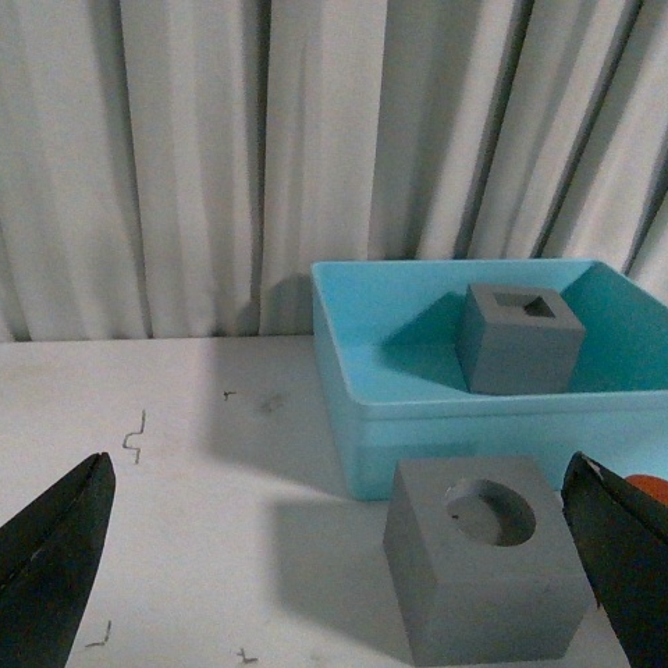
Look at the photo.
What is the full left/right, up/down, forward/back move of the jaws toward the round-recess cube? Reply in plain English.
You'd move 9.8 centimeters right, 17.6 centimeters down and 10.8 centimeters forward.

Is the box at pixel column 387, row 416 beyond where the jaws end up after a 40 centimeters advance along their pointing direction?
nope

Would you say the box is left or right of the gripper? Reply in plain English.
right

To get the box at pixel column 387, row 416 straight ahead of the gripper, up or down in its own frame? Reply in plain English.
To aim directly at the box at pixel column 387, row 416, the end effector must shift, in its own frame, down.

